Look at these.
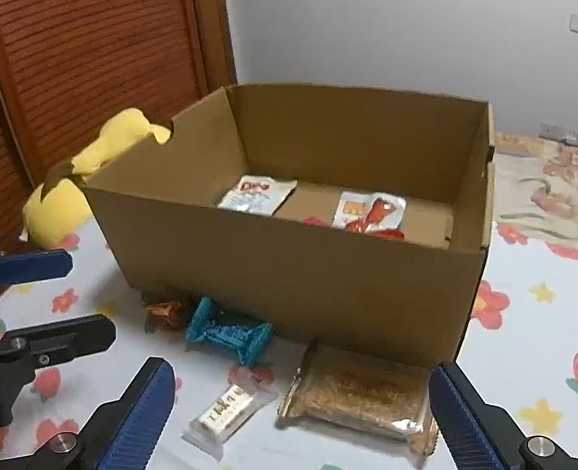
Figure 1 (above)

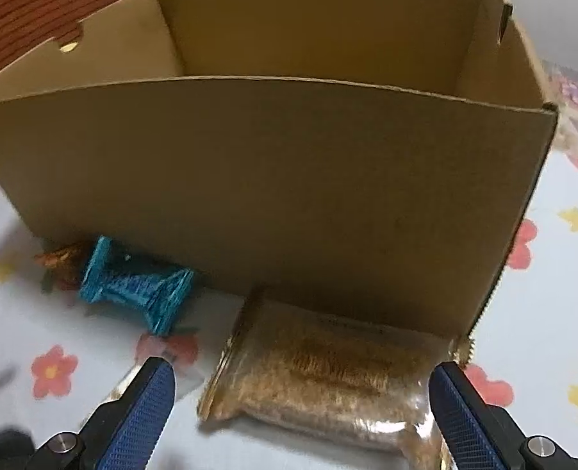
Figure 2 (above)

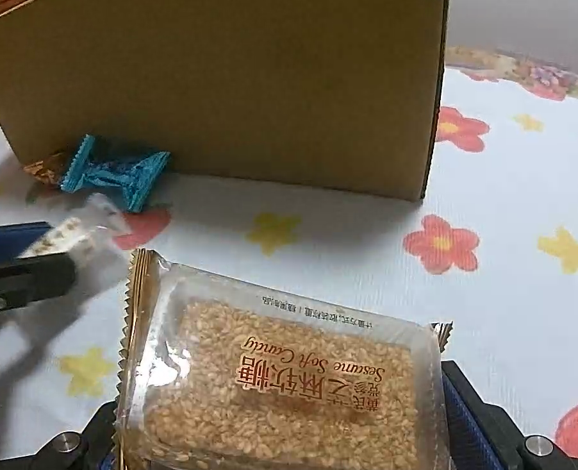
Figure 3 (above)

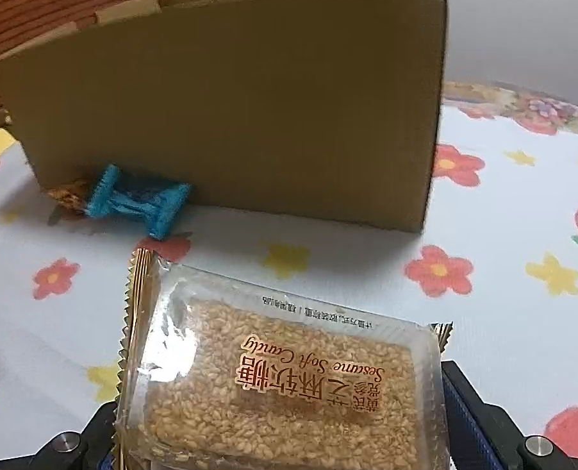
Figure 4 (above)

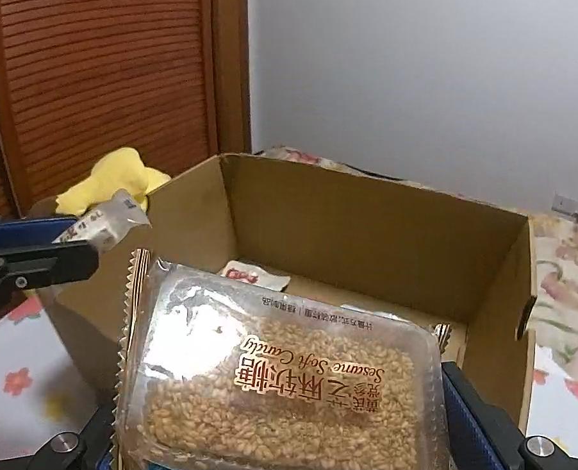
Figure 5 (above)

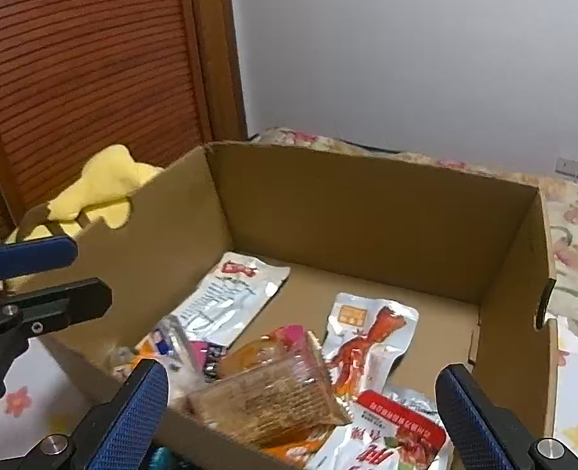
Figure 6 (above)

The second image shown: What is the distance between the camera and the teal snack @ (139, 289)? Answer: Estimated at 19.2 centimetres.
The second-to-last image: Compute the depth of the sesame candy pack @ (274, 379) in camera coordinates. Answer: Looks like 8.7 centimetres.
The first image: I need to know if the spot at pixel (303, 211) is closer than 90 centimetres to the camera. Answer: yes
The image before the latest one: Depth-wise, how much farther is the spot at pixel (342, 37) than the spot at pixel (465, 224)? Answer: 159.8 centimetres behind.
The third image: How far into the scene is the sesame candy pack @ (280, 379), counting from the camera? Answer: Estimated at 8.8 centimetres.
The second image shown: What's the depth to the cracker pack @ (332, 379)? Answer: Looks like 14.7 centimetres.
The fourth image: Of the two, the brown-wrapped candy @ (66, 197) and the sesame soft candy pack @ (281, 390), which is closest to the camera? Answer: The sesame soft candy pack is nearer the lens.
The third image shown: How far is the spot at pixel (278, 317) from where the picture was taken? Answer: Around 9.9 centimetres.
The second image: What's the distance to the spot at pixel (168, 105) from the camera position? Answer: 11.7 centimetres, roughly.
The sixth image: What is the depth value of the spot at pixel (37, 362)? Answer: Close to 32.1 centimetres.
